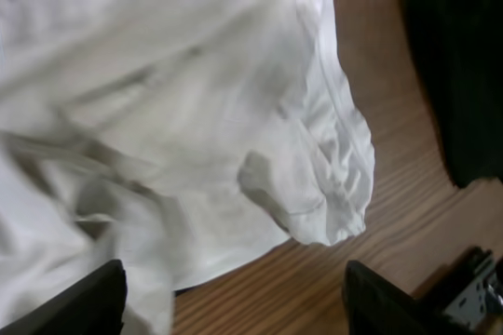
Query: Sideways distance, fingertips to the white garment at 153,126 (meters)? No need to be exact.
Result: For the white garment at 153,126: 0.05 meters left.
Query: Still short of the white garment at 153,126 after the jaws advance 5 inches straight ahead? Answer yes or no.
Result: no
